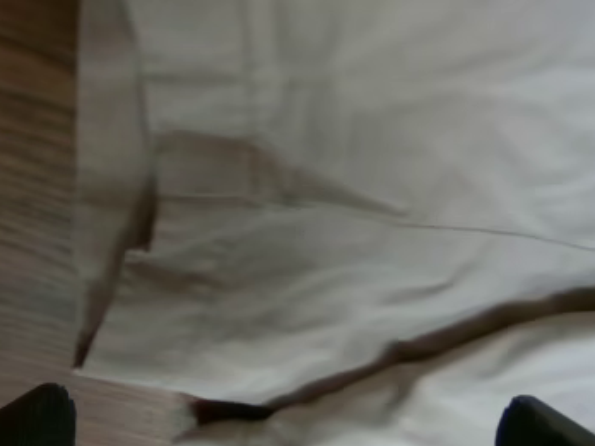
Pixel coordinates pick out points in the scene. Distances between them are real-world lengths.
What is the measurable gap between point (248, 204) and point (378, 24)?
60mm

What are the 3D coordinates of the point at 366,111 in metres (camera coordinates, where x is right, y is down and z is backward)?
(0.019, -0.030, -0.151)

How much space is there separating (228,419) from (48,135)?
0.12 meters

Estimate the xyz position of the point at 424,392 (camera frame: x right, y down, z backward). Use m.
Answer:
(0.044, 0.059, -0.194)

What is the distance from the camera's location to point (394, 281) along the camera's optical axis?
0.18 metres

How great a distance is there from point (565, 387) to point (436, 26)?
14.0 cm

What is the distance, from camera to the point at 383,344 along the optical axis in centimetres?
18.9

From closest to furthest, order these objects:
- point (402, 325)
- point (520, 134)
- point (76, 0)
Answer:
point (76, 0) < point (520, 134) < point (402, 325)

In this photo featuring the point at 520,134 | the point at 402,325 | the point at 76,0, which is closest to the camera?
the point at 76,0

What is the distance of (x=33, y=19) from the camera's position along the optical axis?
13.3 cm

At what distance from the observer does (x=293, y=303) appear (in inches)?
6.99

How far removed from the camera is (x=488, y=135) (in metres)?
0.16

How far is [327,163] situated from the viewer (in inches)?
6.16

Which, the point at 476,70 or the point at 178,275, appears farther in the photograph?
the point at 178,275

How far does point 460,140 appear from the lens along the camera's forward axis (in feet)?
0.52

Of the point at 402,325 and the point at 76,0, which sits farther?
the point at 402,325

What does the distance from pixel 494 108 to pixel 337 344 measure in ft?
0.29

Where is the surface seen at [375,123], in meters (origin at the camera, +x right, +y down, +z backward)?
(0.021, -0.027, -0.153)

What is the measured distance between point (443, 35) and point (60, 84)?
99 millimetres

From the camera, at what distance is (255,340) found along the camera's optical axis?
183mm

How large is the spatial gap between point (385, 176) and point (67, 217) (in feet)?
0.30

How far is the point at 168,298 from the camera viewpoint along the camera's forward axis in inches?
6.79

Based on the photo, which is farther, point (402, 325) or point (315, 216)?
point (402, 325)
